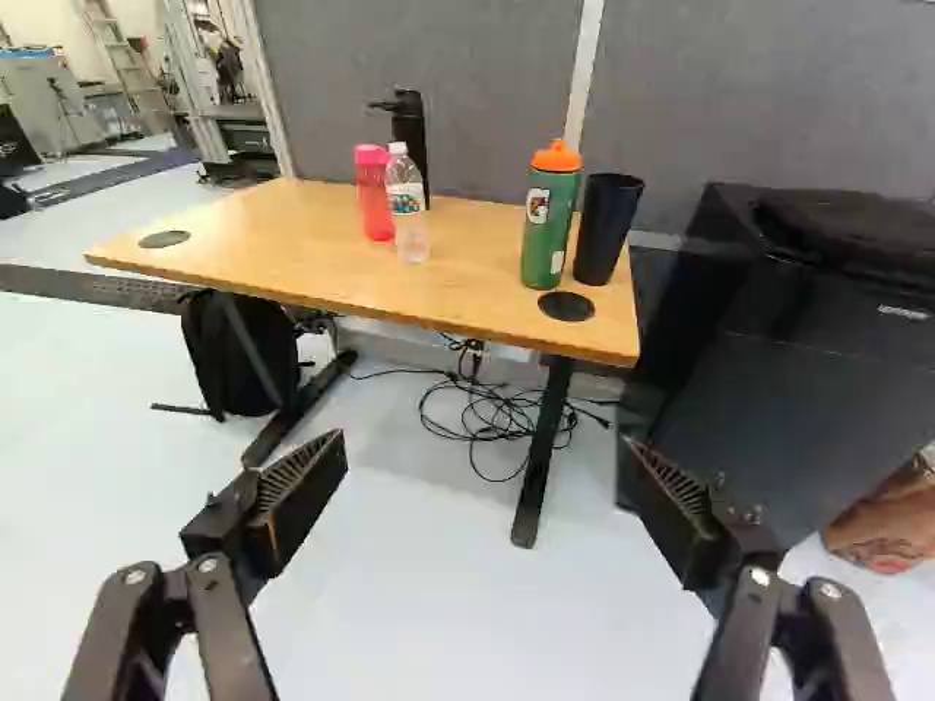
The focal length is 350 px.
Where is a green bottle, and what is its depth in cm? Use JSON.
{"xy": [550, 197], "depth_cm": 49.9}
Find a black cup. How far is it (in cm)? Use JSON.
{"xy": [611, 193], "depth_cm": 49.8}
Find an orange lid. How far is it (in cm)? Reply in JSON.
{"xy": [557, 159], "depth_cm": 47.4}
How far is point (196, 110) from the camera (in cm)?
292.1
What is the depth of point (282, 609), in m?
0.783
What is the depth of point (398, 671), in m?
0.704
